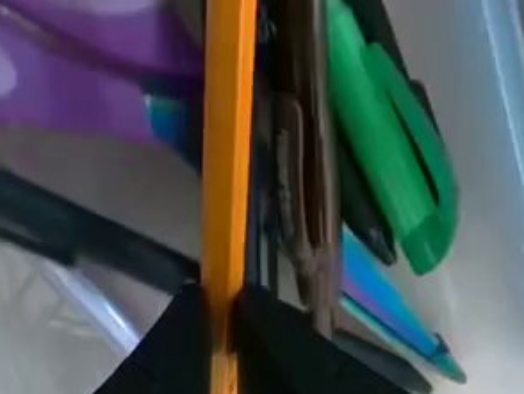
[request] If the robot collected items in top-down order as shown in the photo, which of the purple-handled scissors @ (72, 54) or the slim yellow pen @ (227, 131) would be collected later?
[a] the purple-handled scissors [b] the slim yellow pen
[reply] b
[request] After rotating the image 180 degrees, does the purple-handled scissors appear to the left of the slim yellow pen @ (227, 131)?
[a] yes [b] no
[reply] b
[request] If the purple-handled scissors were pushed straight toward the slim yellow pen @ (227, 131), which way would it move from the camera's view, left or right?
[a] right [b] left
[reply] a
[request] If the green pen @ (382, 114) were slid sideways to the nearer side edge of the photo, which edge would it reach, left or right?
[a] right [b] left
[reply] a
